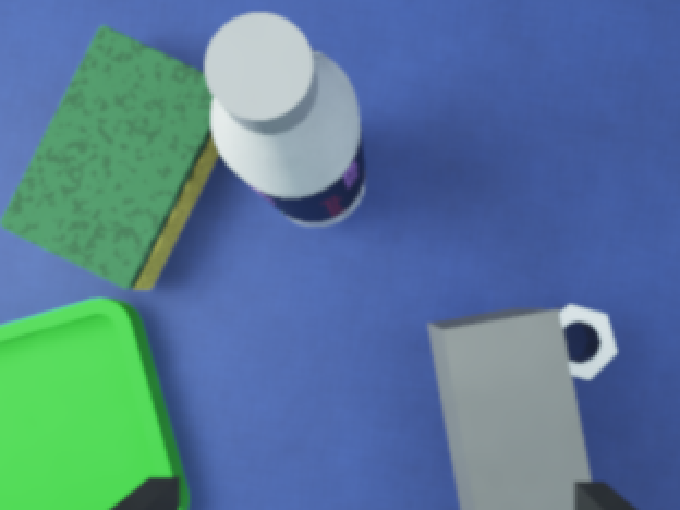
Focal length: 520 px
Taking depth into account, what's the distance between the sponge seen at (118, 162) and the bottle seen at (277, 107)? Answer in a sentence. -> A string stretched from the sponge seen at (118, 162) to the bottle seen at (277, 107) would measure 0.141 m.
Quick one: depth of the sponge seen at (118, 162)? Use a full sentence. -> The camera's distance to the sponge seen at (118, 162) comes out to 0.259 m.
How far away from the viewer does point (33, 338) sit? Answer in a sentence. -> As far as I can tell, point (33, 338) is 0.278 m from the camera.
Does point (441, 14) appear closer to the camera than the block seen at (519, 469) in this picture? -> no
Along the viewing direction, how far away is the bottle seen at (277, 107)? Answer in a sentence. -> The bottle seen at (277, 107) has a depth from the camera of 0.148 m.
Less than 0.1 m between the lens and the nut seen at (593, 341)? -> no
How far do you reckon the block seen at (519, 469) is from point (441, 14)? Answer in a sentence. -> Point (441, 14) lies at a distance from the block seen at (519, 469) of about 0.226 m.
